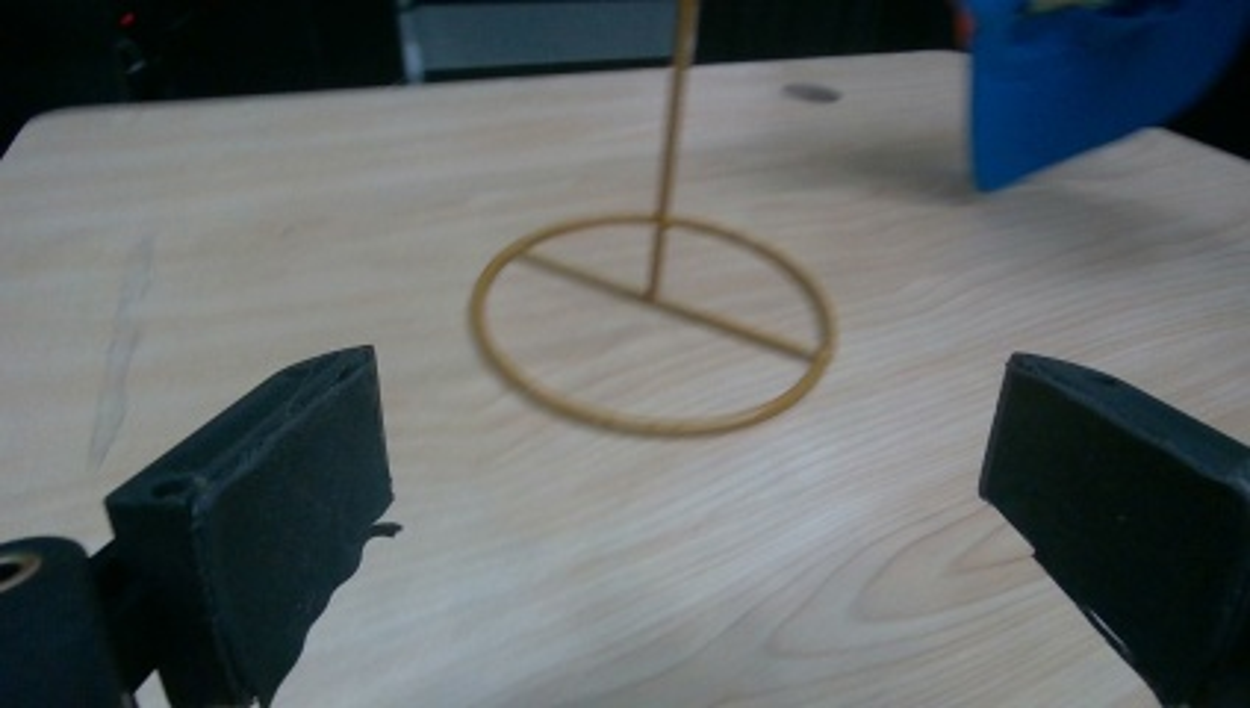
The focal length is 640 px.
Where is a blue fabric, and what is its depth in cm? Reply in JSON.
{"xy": [1086, 75], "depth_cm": 35.5}
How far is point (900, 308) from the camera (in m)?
0.302
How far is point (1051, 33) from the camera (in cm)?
34.5
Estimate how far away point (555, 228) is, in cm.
33.4
